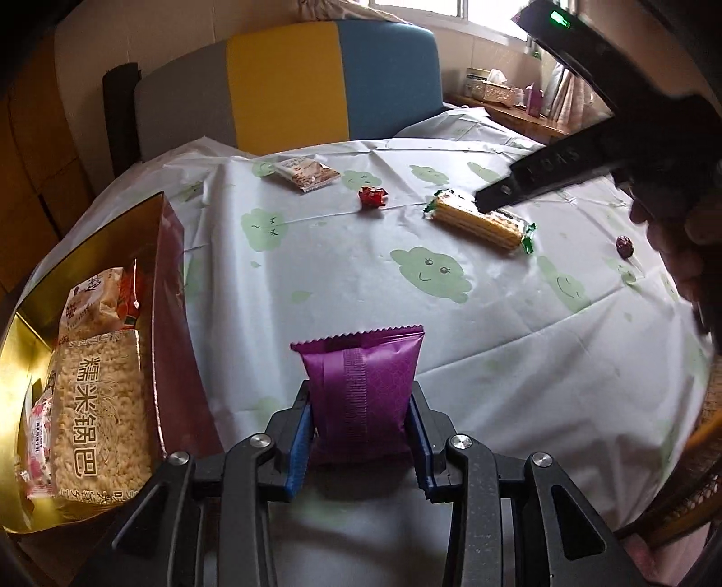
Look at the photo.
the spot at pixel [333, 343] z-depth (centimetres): 10.5
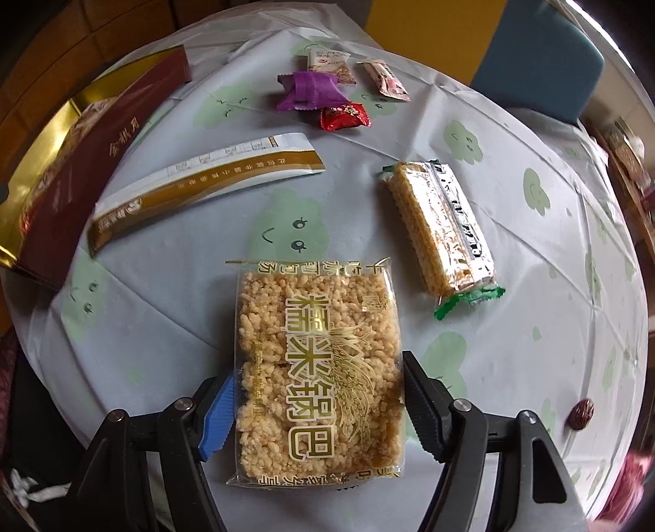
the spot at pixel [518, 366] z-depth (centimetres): 12.6
